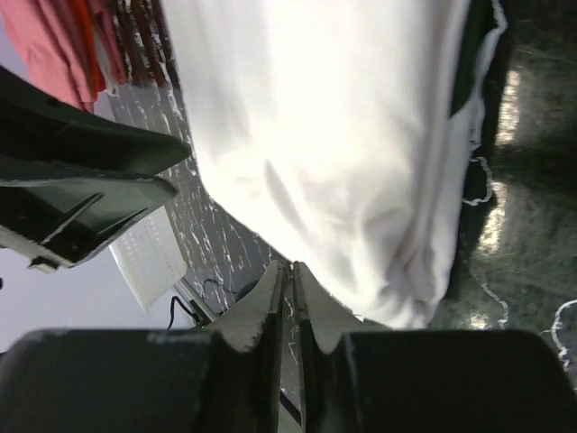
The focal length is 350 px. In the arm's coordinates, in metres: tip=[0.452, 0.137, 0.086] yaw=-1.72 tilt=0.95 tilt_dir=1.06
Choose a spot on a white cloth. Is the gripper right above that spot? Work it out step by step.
White cloth: pixel (329, 148)
Where the gripper would land: (351, 234)
Error right in the picture: about -0.019 m
Error up in the picture: about 0.037 m
Picture right, in the arm's axes = (cos(yaw), sin(yaw)) = (cos(-1.72), sin(-1.72)) = (-0.149, -0.989)
Picture up, in the arm's axes = (-sin(yaw), cos(yaw)) = (0.989, -0.149)
Move = error right * picture right + error up * picture up = -0.019 * (-0.149, -0.989) + 0.037 * (0.989, -0.149) = (0.039, 0.013) m
Target = tip + move = (0.452, 0.137) + (0.039, 0.013) = (0.491, 0.150) m
Distance to move = sqrt(0.039^2 + 0.013^2) = 0.041 m
Lined up (within 0.02 m)? 0.041 >= 0.02, so no
